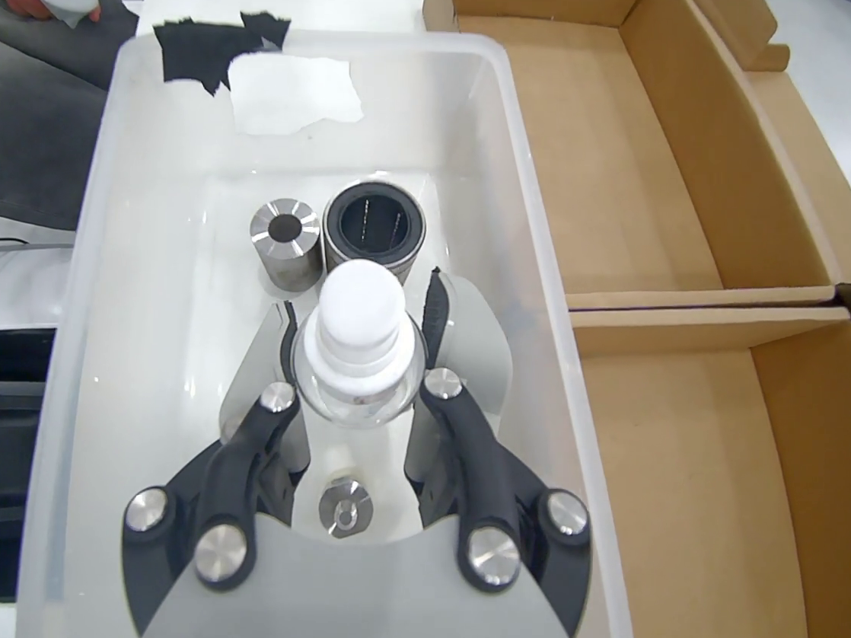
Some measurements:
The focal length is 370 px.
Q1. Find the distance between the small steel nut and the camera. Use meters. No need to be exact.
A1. 0.16 m

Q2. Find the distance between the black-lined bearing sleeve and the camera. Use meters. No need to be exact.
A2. 0.20 m

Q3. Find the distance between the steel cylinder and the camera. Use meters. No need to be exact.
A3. 0.20 m

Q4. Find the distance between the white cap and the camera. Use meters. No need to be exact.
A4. 0.08 m

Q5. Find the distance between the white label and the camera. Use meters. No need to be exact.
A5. 0.21 m

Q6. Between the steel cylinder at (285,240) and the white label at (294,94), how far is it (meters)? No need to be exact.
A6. 0.09 m

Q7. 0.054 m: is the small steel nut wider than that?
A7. no

